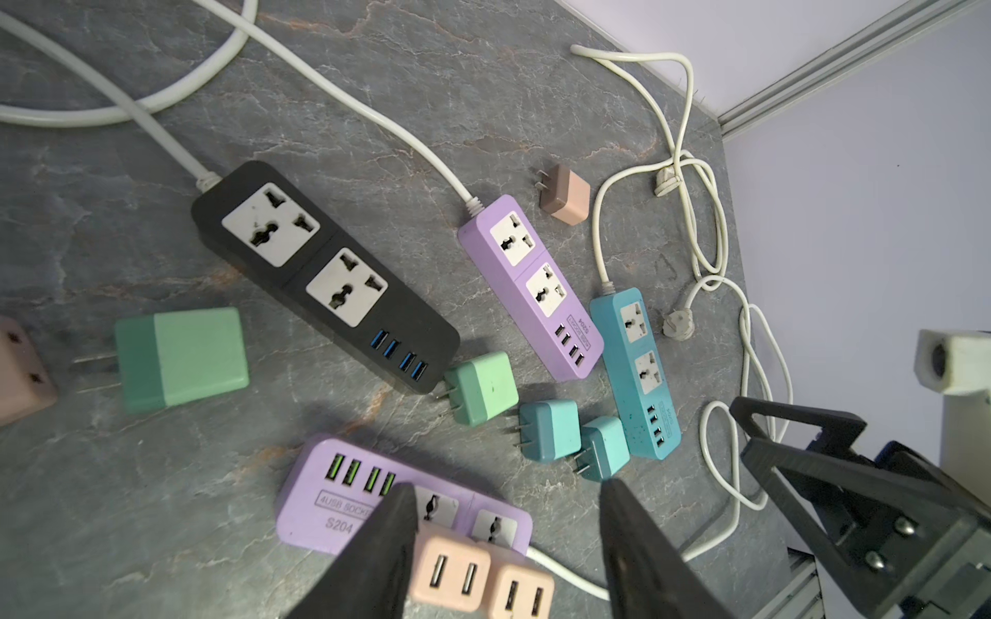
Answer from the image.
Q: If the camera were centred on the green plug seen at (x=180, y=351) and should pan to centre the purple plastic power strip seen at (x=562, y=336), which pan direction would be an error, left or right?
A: left
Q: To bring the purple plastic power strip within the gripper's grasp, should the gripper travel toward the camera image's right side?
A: yes
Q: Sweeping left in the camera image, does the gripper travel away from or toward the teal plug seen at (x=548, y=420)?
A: away from
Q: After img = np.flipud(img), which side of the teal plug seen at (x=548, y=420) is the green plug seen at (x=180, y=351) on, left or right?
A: left
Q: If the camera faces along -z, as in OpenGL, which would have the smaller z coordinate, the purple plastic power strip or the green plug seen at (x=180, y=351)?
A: the purple plastic power strip
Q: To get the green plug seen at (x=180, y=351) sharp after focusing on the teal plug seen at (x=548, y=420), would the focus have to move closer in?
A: yes
